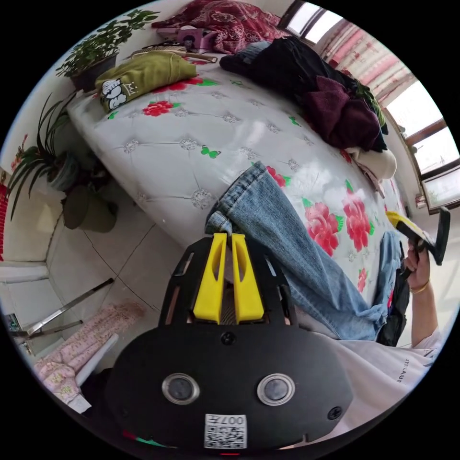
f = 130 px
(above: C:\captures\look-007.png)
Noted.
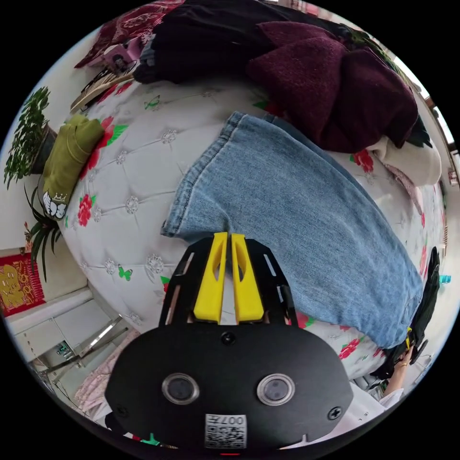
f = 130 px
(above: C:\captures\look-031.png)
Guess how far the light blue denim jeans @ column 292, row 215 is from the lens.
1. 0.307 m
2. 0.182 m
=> 2
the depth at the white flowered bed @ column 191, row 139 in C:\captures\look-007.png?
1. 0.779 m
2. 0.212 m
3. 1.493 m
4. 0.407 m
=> 2
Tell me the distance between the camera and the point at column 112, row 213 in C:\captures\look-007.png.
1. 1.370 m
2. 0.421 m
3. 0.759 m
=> 3
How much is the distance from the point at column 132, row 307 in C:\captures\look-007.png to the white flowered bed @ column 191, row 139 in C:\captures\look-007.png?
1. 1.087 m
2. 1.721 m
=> 1
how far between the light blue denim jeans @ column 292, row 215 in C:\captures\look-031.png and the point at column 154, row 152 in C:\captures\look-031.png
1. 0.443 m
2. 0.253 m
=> 2
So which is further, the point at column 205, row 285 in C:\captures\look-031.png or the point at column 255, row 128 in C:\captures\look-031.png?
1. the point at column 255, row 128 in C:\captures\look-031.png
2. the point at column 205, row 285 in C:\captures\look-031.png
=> 1
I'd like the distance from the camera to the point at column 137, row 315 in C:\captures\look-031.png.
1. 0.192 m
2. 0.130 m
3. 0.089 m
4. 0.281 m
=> 1
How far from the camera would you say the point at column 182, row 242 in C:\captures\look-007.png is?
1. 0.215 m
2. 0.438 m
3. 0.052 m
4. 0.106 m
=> 1
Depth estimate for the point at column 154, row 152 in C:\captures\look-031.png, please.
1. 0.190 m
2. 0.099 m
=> 1
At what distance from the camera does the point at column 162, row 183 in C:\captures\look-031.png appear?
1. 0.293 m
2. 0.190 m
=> 2
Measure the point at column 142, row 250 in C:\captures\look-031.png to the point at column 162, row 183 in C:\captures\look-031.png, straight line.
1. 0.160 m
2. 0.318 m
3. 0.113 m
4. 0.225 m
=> 3
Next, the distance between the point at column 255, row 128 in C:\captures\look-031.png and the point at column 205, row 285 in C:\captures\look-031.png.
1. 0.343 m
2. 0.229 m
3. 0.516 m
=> 2
